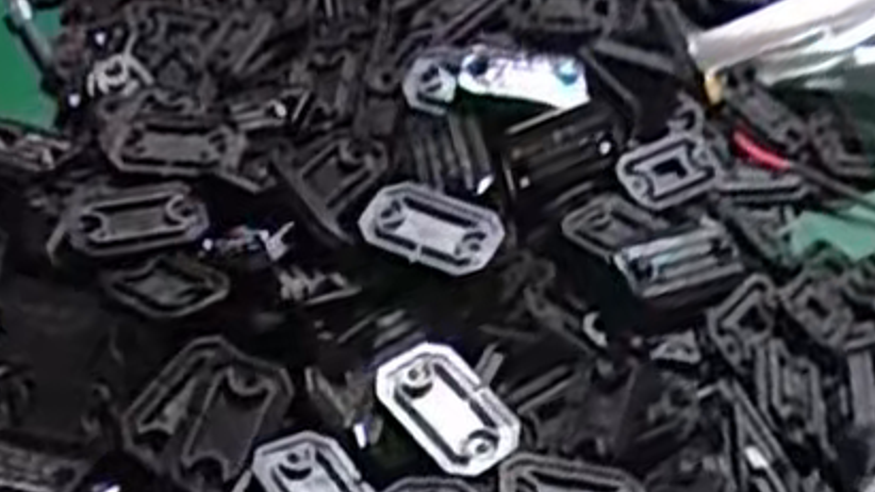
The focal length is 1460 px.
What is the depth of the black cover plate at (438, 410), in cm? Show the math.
Edges: (395, 356), (498, 467)
True size ≈ 4.3 cm
Size in the image = √((498 - 395)² + (467 - 356)²) = 151 px
Depth = focal length · true size / size in the image = 1460 · 4.3 / 151 = 41.6 cm
